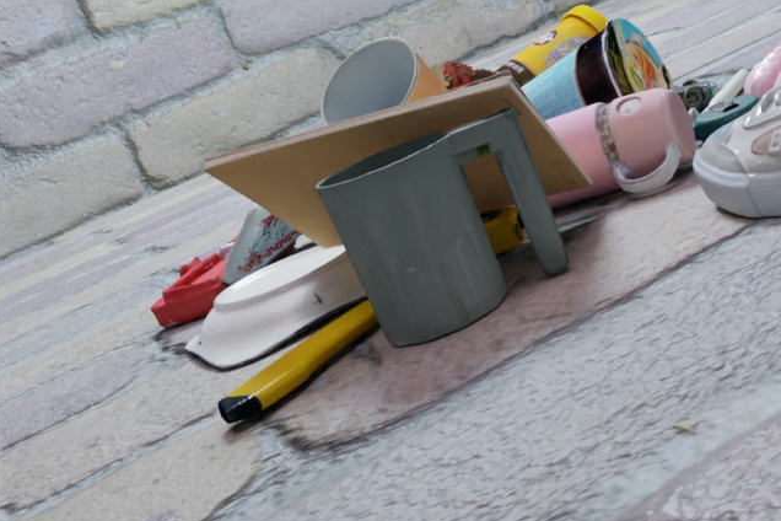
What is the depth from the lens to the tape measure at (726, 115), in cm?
85.3
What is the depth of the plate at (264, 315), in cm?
83.8
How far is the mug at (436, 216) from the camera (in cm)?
66.2
